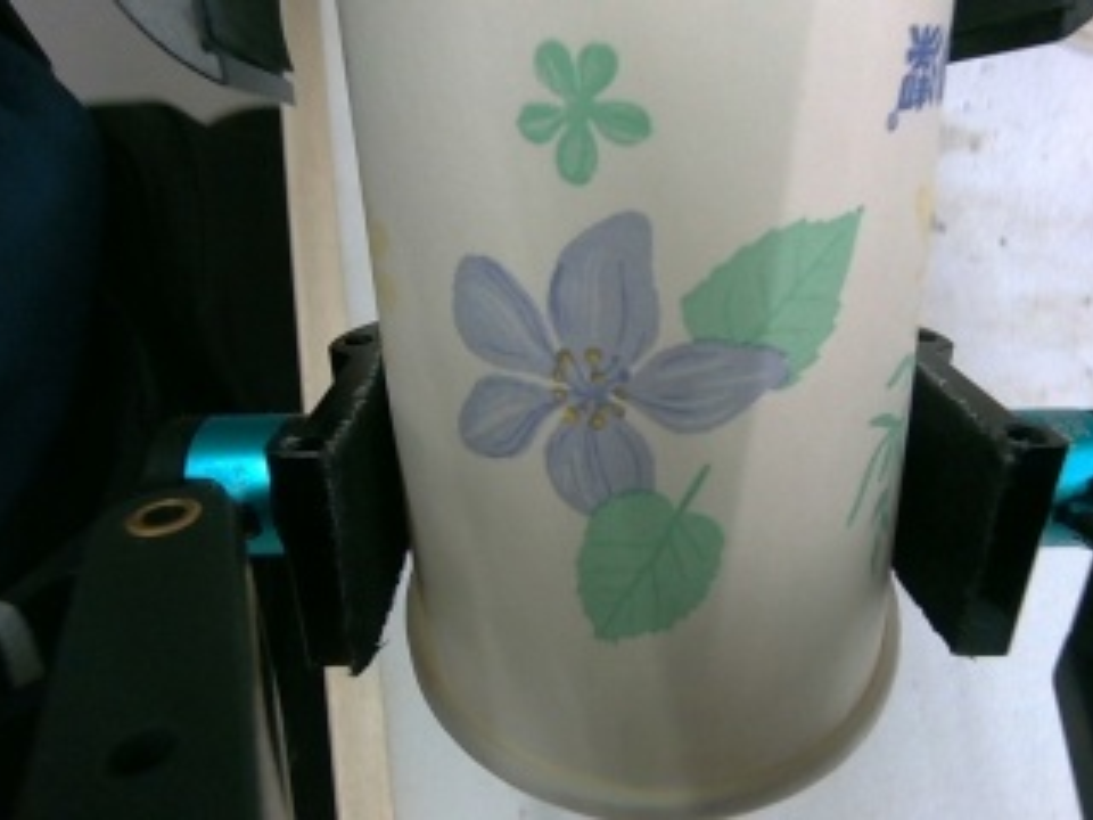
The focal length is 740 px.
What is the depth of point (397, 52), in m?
0.066
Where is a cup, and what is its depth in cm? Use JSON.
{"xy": [647, 162], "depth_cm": 6.2}
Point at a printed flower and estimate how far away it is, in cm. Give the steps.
Location: (585, 377)
Opposite edges: (488, 455), (655, 288)
Size in pixels = √((655 - 488)² + (455 - 288)²) = 236 px
Physical size ≈ 2.4 cm
Depth = focal length · physical size / size in pixels = 740 · 2.4 / 236 = 7.5 cm
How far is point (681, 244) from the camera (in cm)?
6.5
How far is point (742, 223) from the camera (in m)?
0.065
